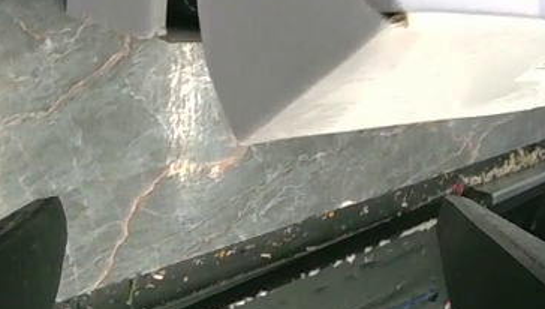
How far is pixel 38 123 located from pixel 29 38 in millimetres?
33

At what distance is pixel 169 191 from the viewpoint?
0.297m

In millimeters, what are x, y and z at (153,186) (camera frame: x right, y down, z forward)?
(-53, 14, 290)

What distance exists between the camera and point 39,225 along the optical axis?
12.8 centimetres

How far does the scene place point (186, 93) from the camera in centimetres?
28.7

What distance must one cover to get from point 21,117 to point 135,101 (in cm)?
4.8

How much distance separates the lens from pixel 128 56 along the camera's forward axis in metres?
0.261

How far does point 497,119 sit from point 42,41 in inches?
14.36

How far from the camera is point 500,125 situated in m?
0.502

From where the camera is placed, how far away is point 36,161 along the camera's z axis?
0.247 meters

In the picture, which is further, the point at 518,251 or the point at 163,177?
the point at 163,177

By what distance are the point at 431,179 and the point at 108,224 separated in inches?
9.97

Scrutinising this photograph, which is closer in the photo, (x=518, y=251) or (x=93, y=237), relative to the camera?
(x=518, y=251)

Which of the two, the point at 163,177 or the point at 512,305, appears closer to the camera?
the point at 512,305

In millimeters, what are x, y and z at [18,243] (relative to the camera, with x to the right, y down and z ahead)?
(-46, 16, 118)

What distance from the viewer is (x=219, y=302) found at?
0.342 meters

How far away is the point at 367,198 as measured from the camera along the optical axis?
406mm

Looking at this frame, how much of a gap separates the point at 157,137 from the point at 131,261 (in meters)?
0.058

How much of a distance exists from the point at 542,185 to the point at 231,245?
0.355 meters

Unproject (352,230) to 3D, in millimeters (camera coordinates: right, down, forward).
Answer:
(49, 47, 408)

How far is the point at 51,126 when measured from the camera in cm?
24.7
